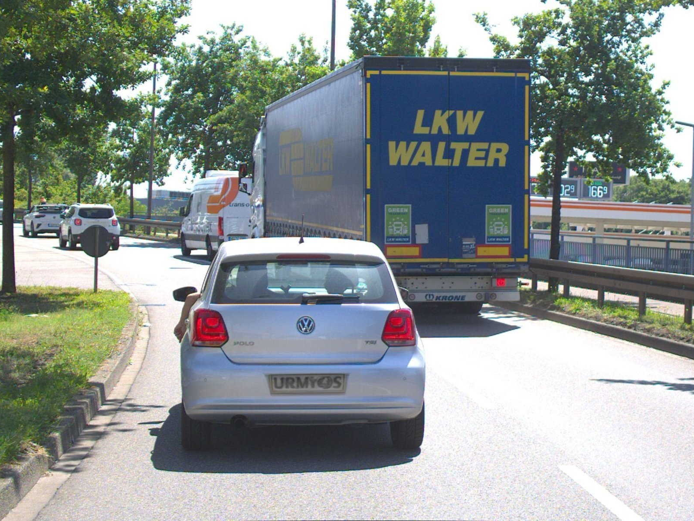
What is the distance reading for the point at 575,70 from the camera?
28.6 m

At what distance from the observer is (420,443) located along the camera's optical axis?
32.4 feet

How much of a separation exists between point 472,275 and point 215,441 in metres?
14.8

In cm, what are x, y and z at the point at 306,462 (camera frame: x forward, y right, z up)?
(964, -26, -130)

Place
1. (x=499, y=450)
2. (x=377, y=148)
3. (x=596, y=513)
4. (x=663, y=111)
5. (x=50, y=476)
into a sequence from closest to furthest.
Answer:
(x=596, y=513) < (x=50, y=476) < (x=499, y=450) < (x=377, y=148) < (x=663, y=111)

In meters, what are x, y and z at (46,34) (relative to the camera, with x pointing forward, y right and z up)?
(17.64, -3.56, 2.66)

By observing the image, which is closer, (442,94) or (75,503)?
(75,503)

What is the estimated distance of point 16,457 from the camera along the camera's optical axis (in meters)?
8.45

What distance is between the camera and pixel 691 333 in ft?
60.8

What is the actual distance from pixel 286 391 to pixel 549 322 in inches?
548

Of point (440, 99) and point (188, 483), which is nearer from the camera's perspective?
point (188, 483)

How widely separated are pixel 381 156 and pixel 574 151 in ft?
23.5

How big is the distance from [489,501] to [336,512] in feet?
3.15

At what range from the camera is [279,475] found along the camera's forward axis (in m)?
9.23

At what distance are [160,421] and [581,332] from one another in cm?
1067

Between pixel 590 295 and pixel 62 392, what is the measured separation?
17613 mm

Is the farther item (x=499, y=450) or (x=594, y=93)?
(x=594, y=93)

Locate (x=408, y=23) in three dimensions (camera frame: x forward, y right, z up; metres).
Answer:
(39.56, 1.65, 6.28)

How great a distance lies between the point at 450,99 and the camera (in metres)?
22.1

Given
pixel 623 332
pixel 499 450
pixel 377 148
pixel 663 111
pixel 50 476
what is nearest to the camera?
pixel 50 476

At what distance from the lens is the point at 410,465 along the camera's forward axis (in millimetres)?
9651

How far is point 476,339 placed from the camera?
64.5 feet

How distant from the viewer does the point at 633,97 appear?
26.8m
